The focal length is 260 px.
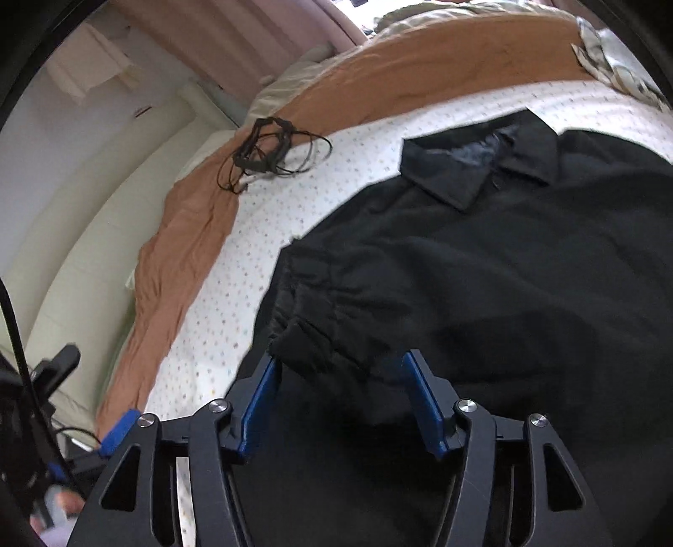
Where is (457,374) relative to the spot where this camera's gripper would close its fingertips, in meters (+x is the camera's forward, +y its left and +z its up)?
(0.005, -0.067, -0.013)

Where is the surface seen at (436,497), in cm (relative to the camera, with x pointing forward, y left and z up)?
(9.8, -5.1, -11.1)

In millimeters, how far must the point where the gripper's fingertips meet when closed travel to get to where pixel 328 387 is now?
53

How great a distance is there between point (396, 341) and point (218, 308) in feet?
1.014

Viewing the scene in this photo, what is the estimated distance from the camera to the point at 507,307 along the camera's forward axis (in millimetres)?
129

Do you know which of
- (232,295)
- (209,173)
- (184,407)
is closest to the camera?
(184,407)

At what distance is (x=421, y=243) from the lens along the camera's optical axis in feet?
0.614

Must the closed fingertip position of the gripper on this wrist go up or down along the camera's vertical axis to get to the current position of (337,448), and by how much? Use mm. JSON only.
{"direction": "down", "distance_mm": 66}

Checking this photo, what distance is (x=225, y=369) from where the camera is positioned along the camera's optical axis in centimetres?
27.1

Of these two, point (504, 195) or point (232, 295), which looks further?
point (232, 295)

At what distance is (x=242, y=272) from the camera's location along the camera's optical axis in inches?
15.57

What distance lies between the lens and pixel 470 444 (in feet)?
0.191

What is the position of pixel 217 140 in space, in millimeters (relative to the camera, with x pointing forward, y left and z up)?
(1063, 634, 771)

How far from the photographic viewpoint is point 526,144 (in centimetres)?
17.8

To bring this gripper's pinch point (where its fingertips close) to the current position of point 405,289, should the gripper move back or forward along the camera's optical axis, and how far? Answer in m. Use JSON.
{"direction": "forward", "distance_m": 0.052}

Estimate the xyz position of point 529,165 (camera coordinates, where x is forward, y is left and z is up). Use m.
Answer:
(0.167, -0.173, 0.113)

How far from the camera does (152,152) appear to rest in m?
0.884

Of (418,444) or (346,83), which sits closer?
(418,444)

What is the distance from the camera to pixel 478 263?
0.155m

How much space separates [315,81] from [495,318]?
0.653m

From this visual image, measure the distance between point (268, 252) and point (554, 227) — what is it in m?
0.364

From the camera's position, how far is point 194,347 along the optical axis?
343mm

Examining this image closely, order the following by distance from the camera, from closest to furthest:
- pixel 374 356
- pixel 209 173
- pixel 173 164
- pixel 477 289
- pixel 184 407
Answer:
pixel 477 289, pixel 374 356, pixel 184 407, pixel 209 173, pixel 173 164

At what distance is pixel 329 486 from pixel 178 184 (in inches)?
43.50

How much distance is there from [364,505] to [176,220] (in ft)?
2.578

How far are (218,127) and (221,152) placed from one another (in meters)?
0.827

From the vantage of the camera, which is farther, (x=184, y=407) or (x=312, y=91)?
(x=312, y=91)
